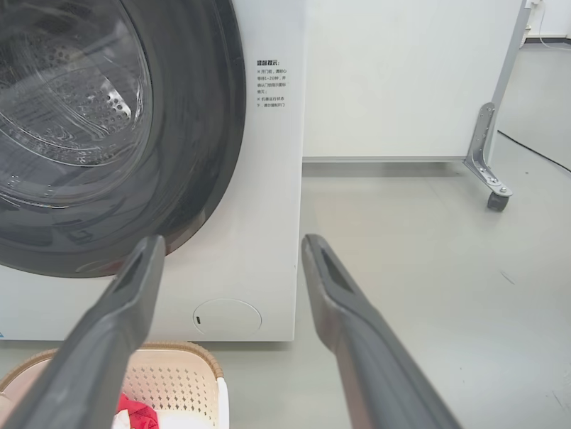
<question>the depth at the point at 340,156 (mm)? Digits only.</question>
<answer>1089</answer>
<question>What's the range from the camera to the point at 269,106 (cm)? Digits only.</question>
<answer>37.6</answer>
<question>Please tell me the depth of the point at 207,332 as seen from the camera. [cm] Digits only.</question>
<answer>56.3</answer>
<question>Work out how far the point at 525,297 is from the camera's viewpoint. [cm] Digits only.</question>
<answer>72.5</answer>
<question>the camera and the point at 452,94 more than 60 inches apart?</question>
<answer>no</answer>
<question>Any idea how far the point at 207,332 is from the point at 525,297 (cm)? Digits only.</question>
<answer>61.9</answer>
